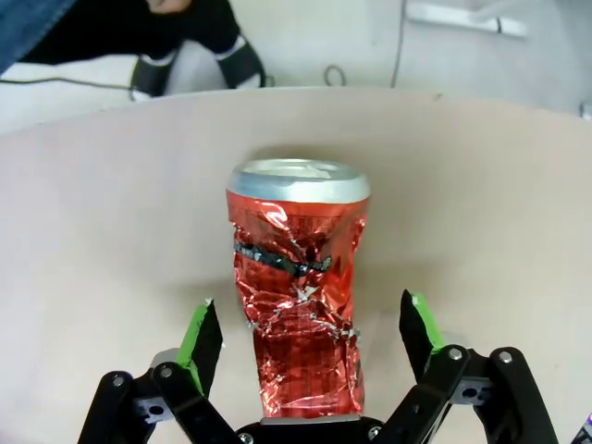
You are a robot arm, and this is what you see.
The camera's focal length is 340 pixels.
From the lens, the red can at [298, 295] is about 116 millimeters away.
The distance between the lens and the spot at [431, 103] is 134 millimeters.
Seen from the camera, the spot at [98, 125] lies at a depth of 132 millimeters.
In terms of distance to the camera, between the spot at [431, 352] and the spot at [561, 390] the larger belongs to the spot at [561, 390].
